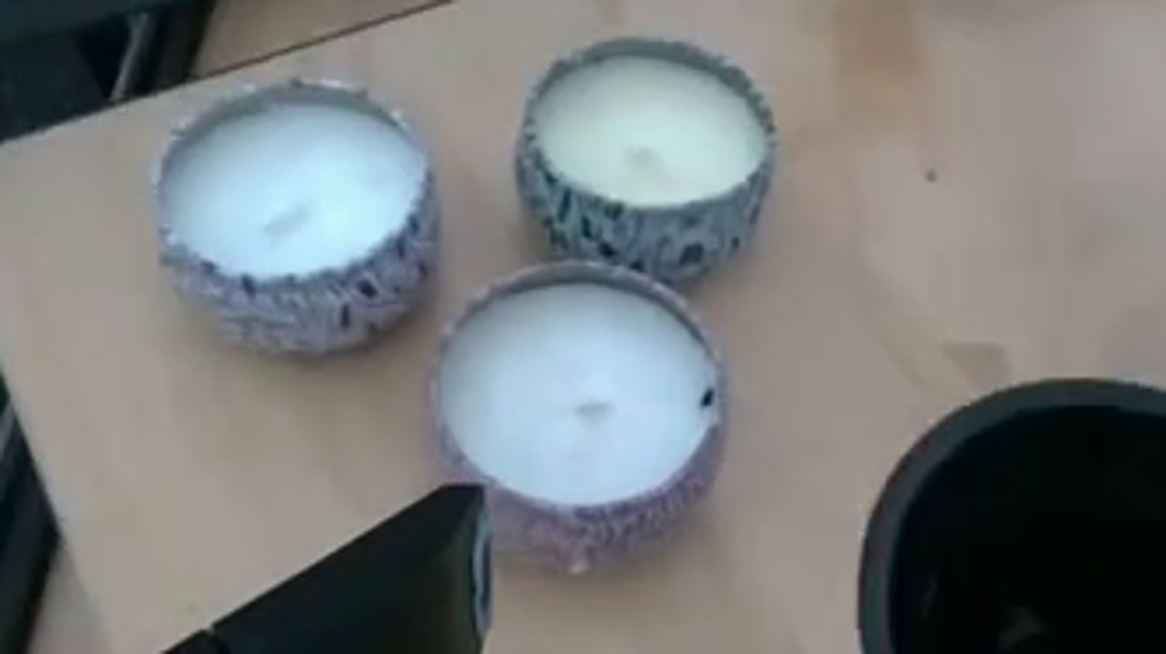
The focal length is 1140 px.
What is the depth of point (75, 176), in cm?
28.3
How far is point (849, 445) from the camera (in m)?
0.263
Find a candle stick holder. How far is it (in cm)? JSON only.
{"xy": [299, 222], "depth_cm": 24.3}
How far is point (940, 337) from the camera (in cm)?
46.6
